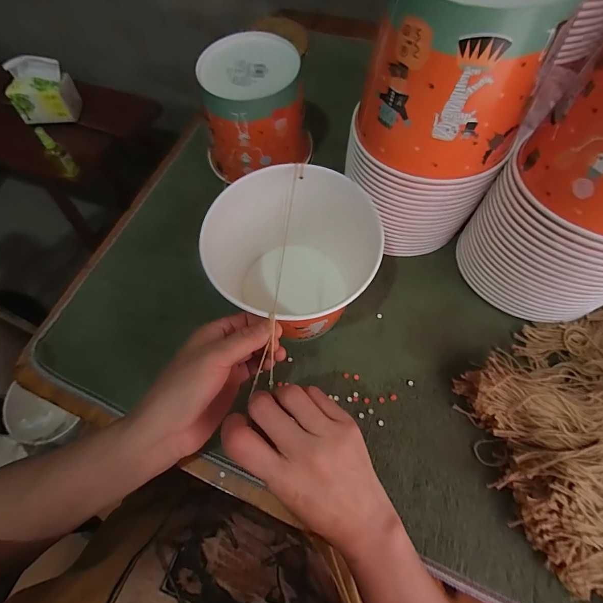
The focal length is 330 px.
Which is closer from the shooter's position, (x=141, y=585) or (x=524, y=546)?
(x=141, y=585)

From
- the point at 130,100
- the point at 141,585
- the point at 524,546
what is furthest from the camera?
the point at 130,100

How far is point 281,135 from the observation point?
16.62 inches

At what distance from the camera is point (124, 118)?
836mm

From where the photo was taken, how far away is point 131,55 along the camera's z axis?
1047 mm

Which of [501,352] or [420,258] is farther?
[420,258]

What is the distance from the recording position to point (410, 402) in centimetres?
37.4

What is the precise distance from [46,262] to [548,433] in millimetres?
1621

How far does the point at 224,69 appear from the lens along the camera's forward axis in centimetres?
40.3

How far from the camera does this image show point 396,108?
0.282 m

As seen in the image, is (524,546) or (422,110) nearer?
(422,110)

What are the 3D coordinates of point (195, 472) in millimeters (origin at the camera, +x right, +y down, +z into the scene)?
(-112, 177, 353)

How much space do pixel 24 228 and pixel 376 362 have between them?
149.4cm

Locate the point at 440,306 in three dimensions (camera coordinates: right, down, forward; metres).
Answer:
(0.168, 0.004, 0.417)

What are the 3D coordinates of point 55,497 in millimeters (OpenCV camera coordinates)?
(-173, 137, 232)

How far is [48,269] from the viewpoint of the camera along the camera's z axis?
129.6cm

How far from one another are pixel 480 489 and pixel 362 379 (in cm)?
14.5

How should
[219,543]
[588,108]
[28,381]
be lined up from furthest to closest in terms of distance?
[28,381], [219,543], [588,108]

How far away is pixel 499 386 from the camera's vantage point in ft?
1.136

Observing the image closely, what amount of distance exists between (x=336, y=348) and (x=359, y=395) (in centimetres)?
5.8

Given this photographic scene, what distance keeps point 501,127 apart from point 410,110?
0.079m

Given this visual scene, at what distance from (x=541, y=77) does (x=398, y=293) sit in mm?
240

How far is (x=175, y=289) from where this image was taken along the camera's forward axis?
45.2 cm
